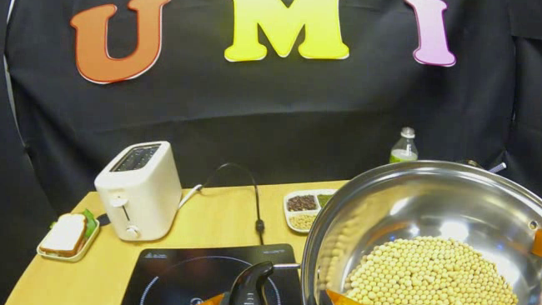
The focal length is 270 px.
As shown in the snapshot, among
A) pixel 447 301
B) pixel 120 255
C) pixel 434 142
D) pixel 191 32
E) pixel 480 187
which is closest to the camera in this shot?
pixel 447 301

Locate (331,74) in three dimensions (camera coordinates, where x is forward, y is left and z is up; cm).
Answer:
(71.5, -16.7, 25.4)

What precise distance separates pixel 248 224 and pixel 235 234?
0.141ft

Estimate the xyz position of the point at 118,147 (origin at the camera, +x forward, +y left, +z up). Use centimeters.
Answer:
(71.3, 45.9, 3.0)

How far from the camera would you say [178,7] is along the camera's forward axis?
2.001 ft

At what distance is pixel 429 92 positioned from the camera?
71.2 cm

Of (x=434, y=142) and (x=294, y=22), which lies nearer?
(x=294, y=22)

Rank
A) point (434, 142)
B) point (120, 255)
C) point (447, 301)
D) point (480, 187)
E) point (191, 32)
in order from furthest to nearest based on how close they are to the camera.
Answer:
point (434, 142), point (191, 32), point (120, 255), point (480, 187), point (447, 301)

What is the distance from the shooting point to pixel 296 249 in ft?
1.480

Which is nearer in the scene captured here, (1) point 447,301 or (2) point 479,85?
(1) point 447,301

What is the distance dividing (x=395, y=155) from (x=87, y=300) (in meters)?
0.670

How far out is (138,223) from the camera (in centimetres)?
45.3

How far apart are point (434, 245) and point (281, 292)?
214 mm

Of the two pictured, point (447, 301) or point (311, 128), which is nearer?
point (447, 301)

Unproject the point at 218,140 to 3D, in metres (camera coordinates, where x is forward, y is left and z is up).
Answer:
(0.761, 0.151, 0.041)

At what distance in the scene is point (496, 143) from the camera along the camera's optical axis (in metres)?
0.694

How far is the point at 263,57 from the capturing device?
0.691 m

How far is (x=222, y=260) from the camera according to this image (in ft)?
1.236

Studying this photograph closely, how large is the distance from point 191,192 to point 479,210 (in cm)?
60.5

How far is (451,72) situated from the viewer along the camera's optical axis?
0.693 metres

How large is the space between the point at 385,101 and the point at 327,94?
0.586 ft

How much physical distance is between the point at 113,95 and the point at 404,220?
0.775 metres

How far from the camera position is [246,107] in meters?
0.738
